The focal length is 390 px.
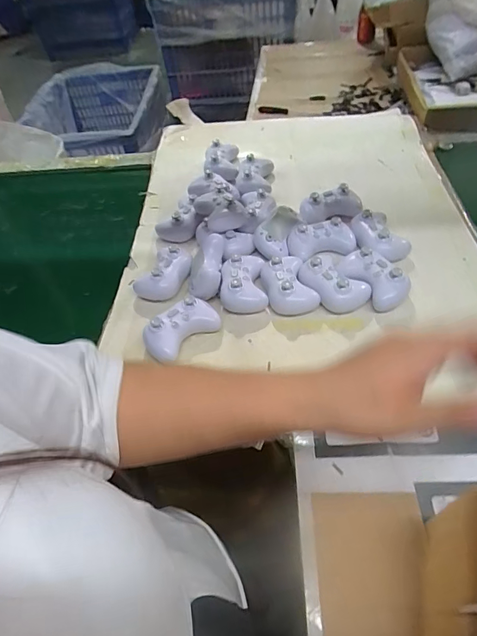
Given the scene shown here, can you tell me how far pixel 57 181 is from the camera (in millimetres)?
978

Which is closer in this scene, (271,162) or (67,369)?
(67,369)

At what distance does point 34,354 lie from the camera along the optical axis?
0.849 ft

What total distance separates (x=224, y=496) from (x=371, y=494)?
2.056 ft

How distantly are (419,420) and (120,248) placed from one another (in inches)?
26.55

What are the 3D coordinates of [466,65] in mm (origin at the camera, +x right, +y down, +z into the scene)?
(597, -661, 1026)

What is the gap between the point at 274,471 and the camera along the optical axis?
97.7cm

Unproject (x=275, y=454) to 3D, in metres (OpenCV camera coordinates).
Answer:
(0.093, 0.342, 0.983)

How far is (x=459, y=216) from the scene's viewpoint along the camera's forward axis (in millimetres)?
700

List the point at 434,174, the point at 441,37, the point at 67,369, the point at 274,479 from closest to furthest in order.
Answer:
the point at 67,369 < the point at 434,174 < the point at 274,479 < the point at 441,37

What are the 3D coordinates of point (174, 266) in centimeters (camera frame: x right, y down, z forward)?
(-10.6, -8.5, 64.9)

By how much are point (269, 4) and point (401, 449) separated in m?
2.140

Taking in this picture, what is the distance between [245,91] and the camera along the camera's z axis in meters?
2.048

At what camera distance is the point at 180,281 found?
64.6 centimetres

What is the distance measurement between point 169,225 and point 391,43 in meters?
1.074

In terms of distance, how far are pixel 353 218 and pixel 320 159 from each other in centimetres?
27.1

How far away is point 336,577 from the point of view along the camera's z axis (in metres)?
0.406

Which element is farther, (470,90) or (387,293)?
(470,90)

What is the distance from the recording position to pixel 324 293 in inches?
23.26

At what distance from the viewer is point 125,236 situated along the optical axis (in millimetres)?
770

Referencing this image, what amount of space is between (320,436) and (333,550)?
0.117m

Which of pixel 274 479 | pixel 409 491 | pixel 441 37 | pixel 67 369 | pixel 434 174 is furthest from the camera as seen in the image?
pixel 441 37

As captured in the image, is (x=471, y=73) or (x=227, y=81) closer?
(x=471, y=73)
